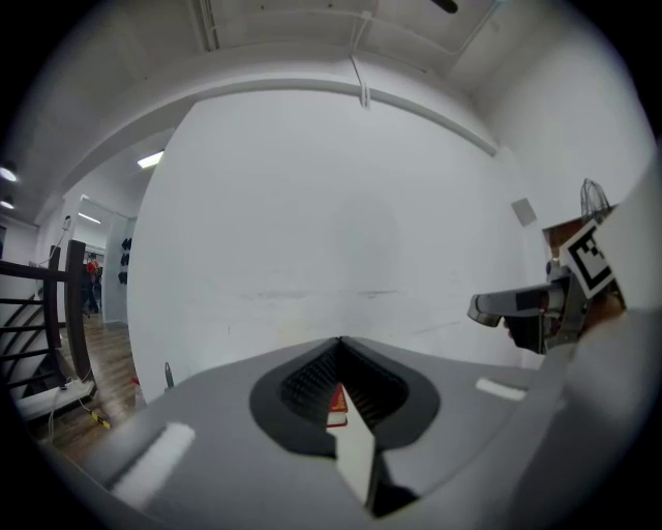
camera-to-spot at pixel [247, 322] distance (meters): 0.43
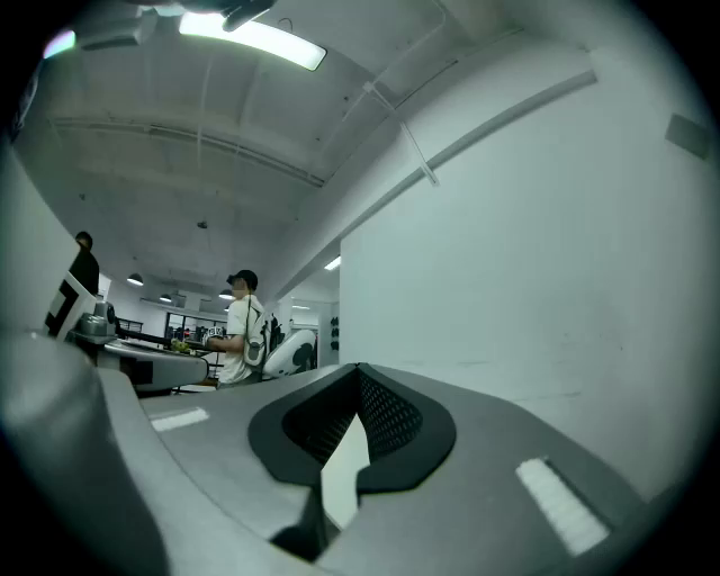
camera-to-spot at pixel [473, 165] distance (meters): 0.69
